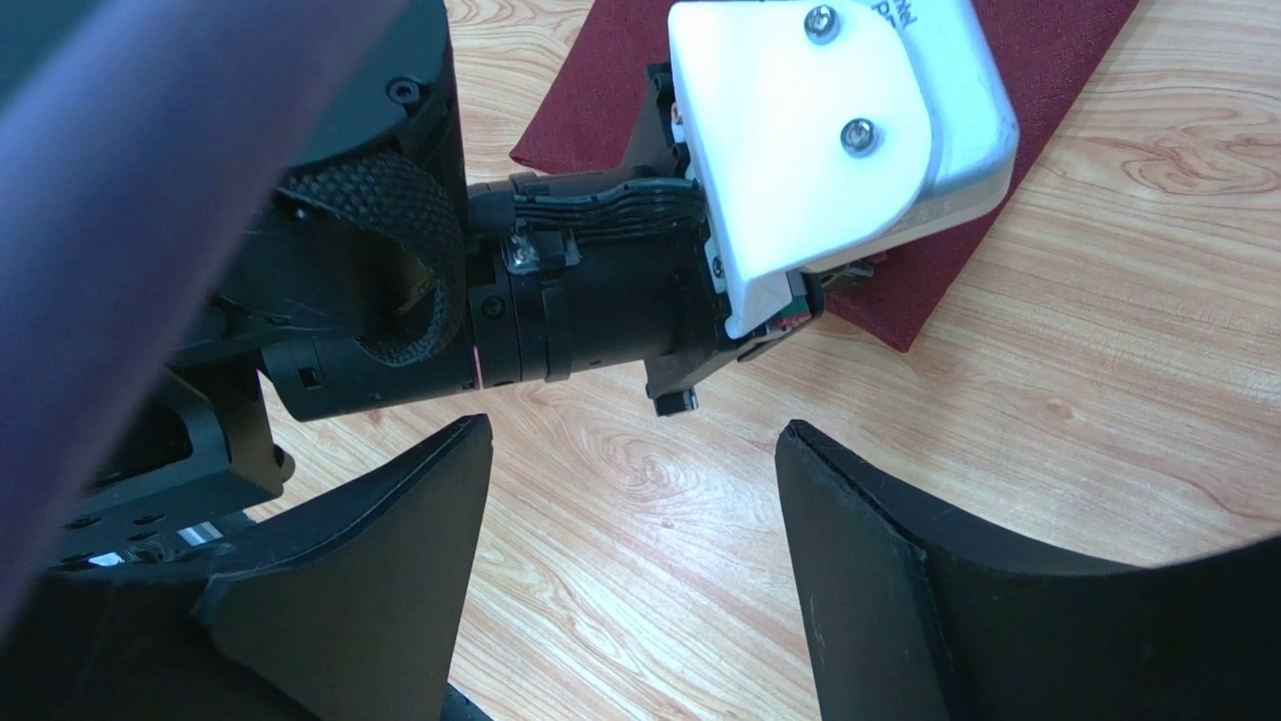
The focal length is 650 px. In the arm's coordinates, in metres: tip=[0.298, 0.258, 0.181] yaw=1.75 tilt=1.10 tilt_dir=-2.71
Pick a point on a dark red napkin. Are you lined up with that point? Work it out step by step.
Dark red napkin: pixel (1052, 36)
Spot straight below the gripper: (792, 446)
Offset right in the picture ≈ 0.115 m
Offset up in the picture ≈ 0.164 m
Picture right, in the arm's axes = (cos(yaw), sin(yaw)) = (cos(1.75), sin(1.75)) = (-0.178, 0.984)
Picture up, in the arm's axes = (-sin(yaw), cos(yaw)) = (-0.984, -0.178)
Move = offset right × picture right + offset up × picture up = 0.115 × (-0.178, 0.984) + 0.164 × (-0.984, -0.178) = (-0.182, 0.084) m
Goal = tip + move = (0.298, 0.258) + (-0.182, 0.084) = (0.116, 0.342) m
Distance to move = √((-0.182)² + 0.084²) = 0.200 m
Lined up (within 0.02 m)? 0.200 ≥ 0.02, so no
